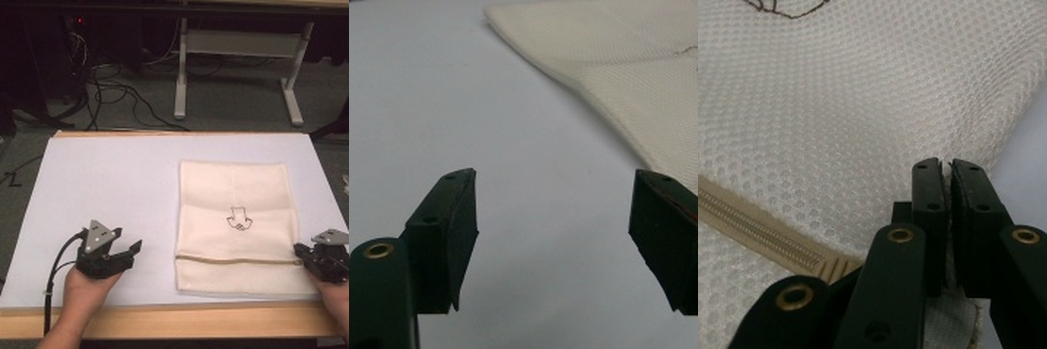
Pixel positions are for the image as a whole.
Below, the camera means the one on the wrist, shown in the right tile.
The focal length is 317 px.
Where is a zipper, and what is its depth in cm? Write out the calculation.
Location: (719, 211)
Endpoints: (717, 227), (735, 194)
Apparent size = √((735 − 717)² + (227 − 194)²) = 38 px
Actual size ≈ 1.2 cm
Depth = focal length × actual size ÷ apparent size = 317 × 1.2 ÷ 38 = 10.0 cm
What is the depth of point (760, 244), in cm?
9.7
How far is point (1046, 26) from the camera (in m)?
0.155
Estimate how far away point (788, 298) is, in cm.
5.8
